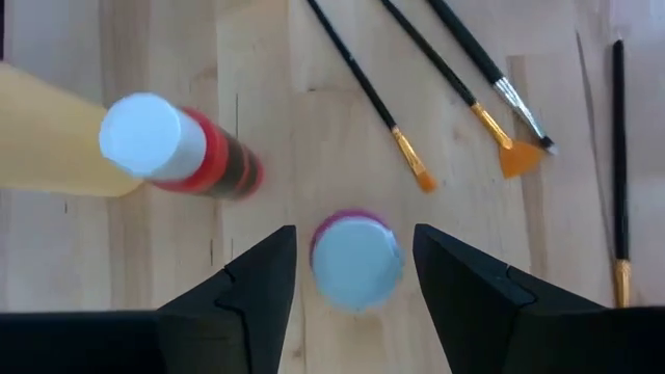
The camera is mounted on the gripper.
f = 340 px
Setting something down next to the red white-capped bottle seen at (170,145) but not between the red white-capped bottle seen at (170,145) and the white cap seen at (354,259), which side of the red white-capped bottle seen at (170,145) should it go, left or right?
left
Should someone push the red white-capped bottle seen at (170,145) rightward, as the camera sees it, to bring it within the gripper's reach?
yes
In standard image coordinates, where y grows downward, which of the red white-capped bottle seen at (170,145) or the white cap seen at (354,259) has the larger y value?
the white cap
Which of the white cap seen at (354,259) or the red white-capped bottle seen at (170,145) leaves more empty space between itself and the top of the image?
the white cap
